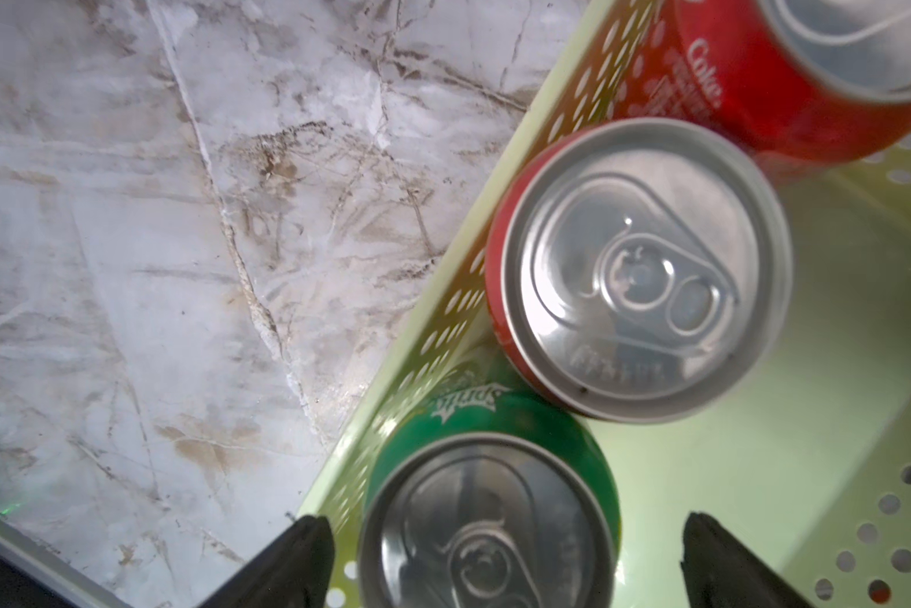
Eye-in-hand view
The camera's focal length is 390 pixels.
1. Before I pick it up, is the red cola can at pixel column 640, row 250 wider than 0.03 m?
Yep
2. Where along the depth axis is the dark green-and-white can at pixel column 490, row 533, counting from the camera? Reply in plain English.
It's about 0.08 m away.
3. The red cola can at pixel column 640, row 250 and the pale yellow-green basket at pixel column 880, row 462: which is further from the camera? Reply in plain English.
The more distant is the pale yellow-green basket.
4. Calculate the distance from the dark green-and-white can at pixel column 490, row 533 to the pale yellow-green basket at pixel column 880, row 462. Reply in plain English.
0.20 m or so.
